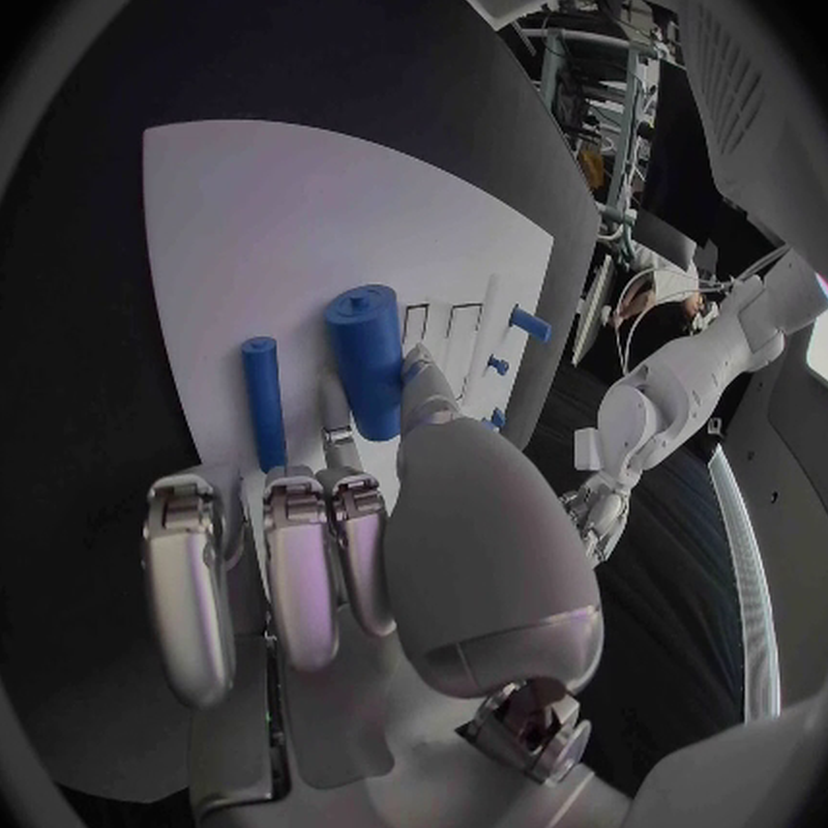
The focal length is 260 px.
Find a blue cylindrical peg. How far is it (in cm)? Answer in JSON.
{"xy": [364, 360], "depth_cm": 11.2}
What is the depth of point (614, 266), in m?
1.21
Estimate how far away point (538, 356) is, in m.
0.45
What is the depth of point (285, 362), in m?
0.11
